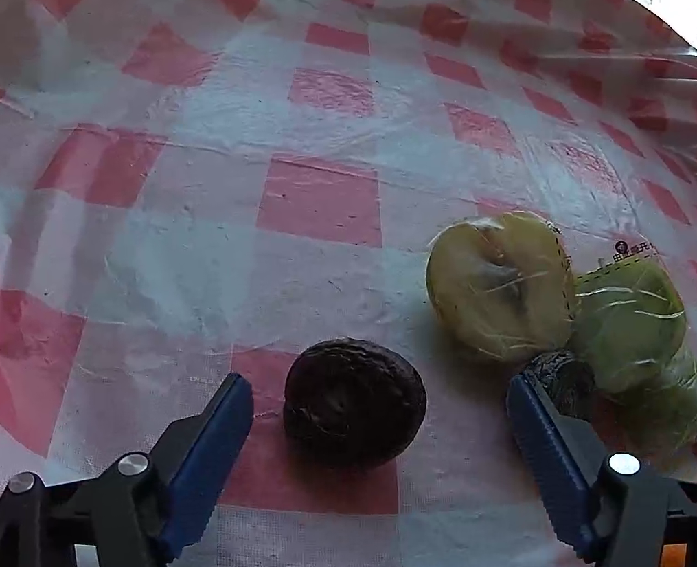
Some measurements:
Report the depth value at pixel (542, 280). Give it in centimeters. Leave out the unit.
15.5
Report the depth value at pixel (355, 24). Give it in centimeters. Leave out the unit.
36.4
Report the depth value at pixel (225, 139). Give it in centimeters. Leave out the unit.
20.7
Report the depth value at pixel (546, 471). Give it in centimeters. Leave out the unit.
8.1
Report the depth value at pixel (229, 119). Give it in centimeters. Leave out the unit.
21.9
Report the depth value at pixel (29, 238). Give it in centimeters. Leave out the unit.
13.8
